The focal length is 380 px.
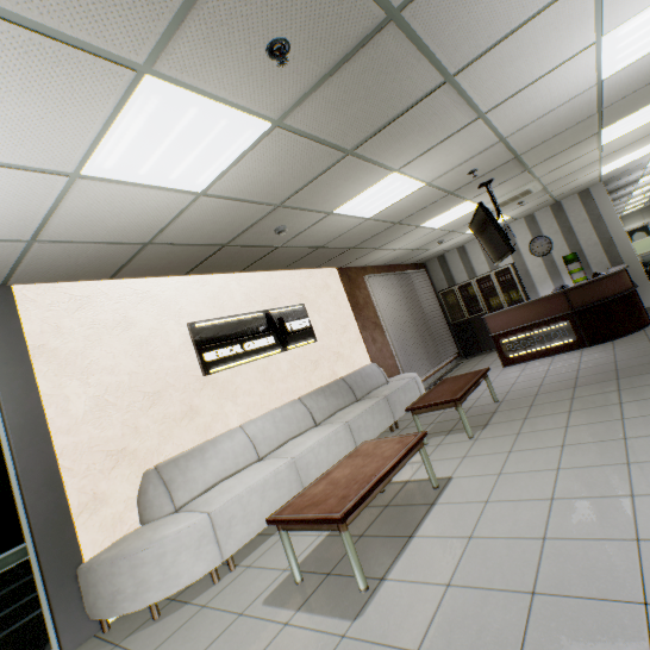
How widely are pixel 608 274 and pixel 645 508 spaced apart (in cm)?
615

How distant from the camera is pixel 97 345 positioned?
4.17 meters

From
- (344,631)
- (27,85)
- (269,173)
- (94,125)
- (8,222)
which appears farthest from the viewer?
(269,173)

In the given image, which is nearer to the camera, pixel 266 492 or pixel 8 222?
pixel 8 222

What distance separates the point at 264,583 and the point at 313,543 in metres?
0.56

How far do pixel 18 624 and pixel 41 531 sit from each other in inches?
25.9

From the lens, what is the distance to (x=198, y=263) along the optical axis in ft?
16.4

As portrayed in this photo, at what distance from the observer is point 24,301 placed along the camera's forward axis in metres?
3.78

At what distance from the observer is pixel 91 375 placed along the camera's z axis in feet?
13.3

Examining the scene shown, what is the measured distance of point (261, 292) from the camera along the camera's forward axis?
20.9 feet

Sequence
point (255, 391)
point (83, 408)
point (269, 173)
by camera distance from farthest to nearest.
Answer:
point (255, 391), point (83, 408), point (269, 173)

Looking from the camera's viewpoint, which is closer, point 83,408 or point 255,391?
point 83,408

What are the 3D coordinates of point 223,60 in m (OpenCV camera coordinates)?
(-0.56, -1.44, 2.00)

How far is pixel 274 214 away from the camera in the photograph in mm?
4296

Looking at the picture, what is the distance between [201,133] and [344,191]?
2121 millimetres

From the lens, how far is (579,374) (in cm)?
591

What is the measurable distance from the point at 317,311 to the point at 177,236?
3736 mm

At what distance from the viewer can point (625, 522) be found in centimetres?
245

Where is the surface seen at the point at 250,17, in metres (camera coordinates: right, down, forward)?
(-0.37, -1.53, 1.81)

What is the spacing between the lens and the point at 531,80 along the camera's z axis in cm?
337

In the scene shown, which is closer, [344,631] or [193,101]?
[193,101]

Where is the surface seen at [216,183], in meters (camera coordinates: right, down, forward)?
(-0.94, -1.22, 3.21)

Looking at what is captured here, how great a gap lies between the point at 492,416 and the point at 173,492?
4192 mm
